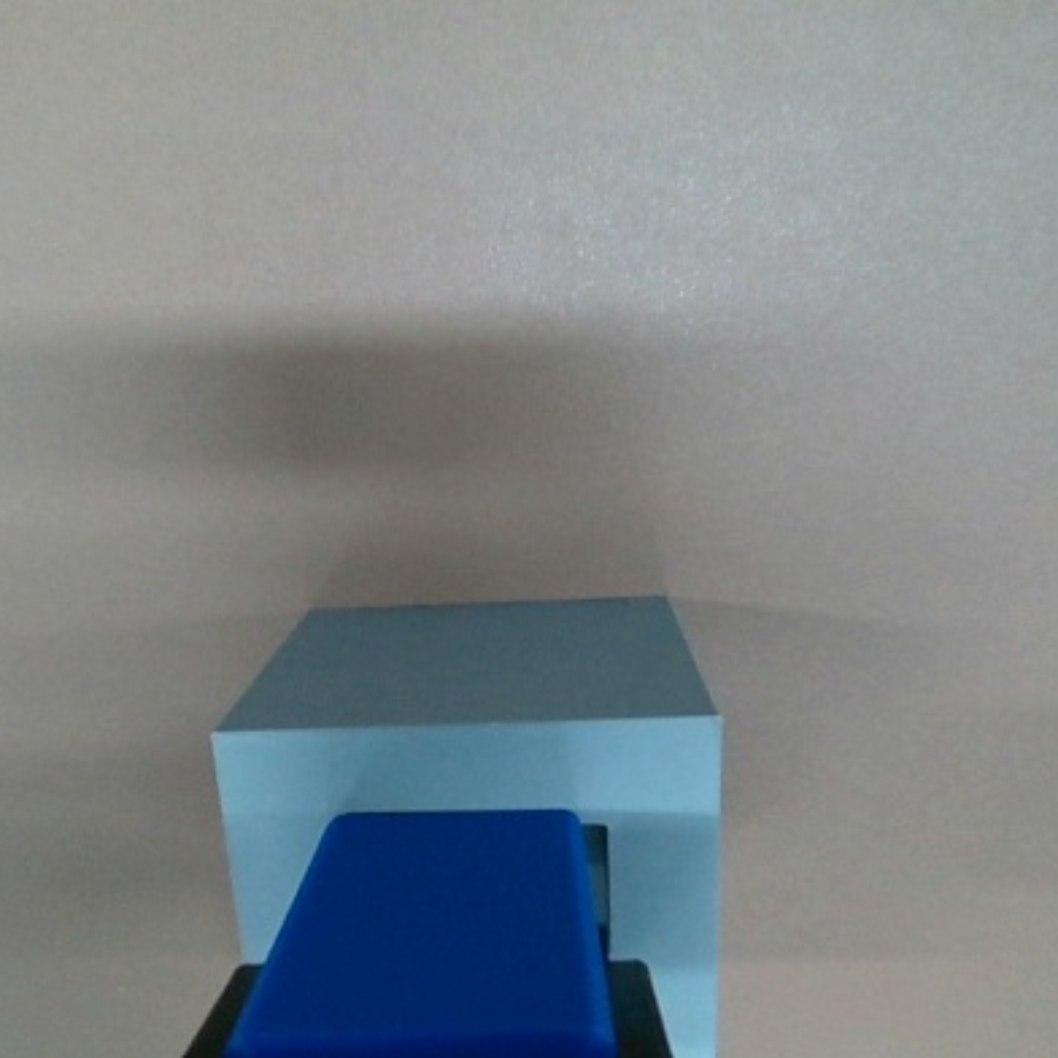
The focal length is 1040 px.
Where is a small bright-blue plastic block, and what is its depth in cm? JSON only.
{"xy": [422, 1053], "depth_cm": 11.2}
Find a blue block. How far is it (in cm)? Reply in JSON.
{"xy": [497, 703], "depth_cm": 19.2}
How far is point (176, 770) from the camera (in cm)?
27.3
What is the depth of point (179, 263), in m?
0.234
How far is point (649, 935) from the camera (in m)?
0.193
